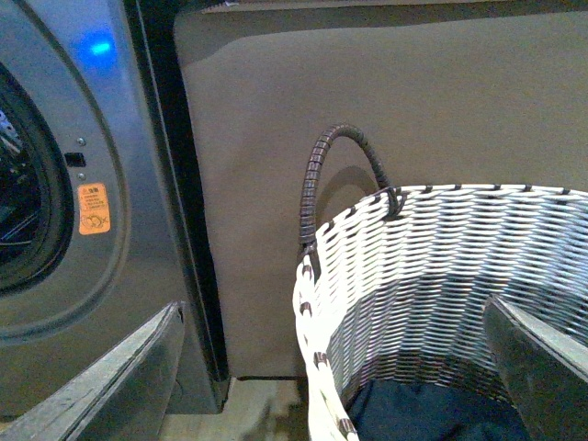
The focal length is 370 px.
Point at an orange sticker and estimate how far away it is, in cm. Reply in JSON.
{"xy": [95, 211], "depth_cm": 41.3}
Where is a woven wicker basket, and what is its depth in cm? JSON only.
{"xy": [397, 277], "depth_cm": 44.6}
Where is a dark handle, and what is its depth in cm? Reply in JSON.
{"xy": [337, 130], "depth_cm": 30.3}
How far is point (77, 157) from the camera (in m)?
0.378
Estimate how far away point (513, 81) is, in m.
0.348
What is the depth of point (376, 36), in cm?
33.1
